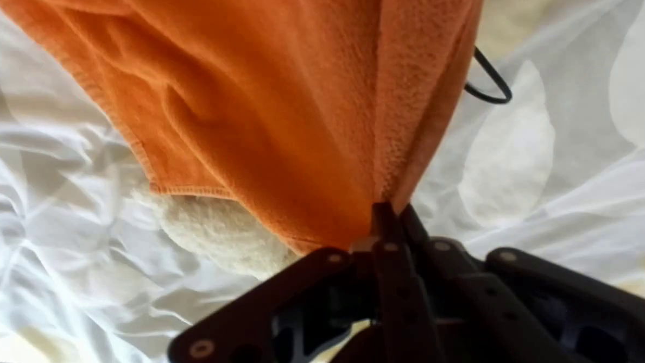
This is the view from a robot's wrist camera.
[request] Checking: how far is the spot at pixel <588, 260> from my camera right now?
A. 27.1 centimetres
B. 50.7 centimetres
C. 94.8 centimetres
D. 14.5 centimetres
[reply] B.
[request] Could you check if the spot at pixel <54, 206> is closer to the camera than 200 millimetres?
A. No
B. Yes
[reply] A.
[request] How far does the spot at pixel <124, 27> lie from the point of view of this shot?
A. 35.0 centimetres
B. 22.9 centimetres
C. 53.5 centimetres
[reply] B.
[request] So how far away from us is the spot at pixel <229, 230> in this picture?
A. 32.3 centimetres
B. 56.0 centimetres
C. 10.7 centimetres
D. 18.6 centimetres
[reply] A.
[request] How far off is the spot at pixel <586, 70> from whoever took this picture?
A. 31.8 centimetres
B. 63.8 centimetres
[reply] A.
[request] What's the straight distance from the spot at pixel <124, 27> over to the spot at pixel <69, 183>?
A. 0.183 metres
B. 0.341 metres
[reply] A.
